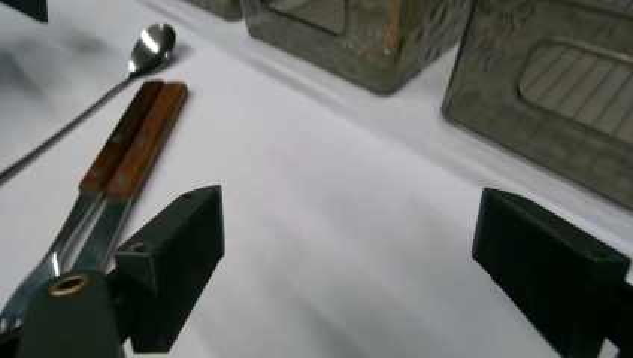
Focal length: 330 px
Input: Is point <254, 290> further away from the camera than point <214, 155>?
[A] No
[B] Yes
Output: A
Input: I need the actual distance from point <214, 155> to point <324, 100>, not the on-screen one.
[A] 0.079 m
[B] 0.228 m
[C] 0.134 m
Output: A
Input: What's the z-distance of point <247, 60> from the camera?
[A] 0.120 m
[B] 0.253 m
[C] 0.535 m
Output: B
